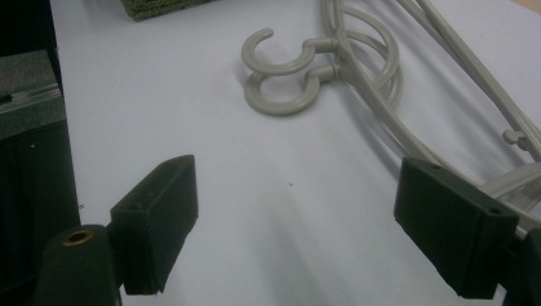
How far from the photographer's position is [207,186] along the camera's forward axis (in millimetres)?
195

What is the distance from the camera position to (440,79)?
0.850 ft

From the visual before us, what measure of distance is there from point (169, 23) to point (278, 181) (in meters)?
0.233

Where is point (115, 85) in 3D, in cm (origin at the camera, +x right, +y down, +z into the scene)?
(-14.1, -6.1, 25.5)

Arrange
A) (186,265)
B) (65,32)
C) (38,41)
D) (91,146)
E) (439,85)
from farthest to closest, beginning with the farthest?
(38,41)
(65,32)
(439,85)
(91,146)
(186,265)

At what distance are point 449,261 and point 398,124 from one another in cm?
14.3

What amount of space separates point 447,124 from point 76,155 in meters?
0.291

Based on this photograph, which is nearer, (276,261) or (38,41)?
(276,261)

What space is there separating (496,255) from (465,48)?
9.31 inches

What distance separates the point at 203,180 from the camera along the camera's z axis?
0.198 metres

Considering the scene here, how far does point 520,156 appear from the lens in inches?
8.22

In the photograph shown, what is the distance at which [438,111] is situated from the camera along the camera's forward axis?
23.5 cm

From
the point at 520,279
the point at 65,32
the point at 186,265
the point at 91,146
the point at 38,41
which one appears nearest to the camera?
the point at 520,279

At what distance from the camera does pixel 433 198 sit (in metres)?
0.080

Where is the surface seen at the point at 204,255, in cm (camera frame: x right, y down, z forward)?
(-4.0, 6.1, 16.9)

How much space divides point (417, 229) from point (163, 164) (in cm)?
8.3

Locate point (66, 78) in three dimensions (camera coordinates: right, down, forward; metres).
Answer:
(-0.191, -0.070, 0.261)

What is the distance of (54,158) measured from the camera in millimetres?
274

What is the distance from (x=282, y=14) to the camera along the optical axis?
0.324 meters

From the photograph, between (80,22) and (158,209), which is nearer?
(158,209)

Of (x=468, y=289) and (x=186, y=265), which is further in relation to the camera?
(x=186, y=265)

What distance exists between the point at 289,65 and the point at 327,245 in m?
0.144

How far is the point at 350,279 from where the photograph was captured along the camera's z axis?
160mm
